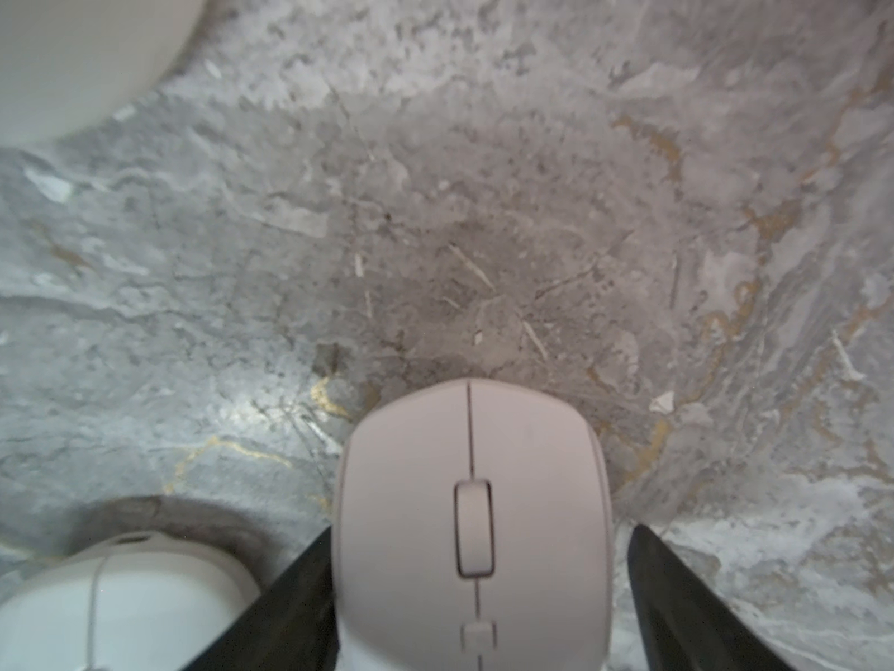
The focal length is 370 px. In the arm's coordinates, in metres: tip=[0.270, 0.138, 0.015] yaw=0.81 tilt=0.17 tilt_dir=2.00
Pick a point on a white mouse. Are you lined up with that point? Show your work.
White mouse: at (473, 529)
Spot straight below the gripper: (491, 524)
Error right in the picture ≈ -0.005 m
Error up in the picture ≈ 0.024 m
Picture right, in the arm's axes = (cos(yaw), sin(yaw)) = (cos(0.81), sin(0.81)) = (0.689, 0.724)
Picture up, in the arm's axes = (-sin(yaw), cos(yaw)) = (-0.724, 0.689)
Move = error right * picture right + error up * picture up = -0.005 * (0.689, 0.724) + 0.024 * (-0.724, 0.689) = (-0.021, 0.013) m
New position = tip + move = (0.270, 0.138) + (-0.021, 0.013) = (0.249, 0.151) m
Distance to move = sqrt((-0.021)^2 + 0.013^2) = 0.025 m
Lined up (within 0.02 m)? 0.025 >= 0.02, so no
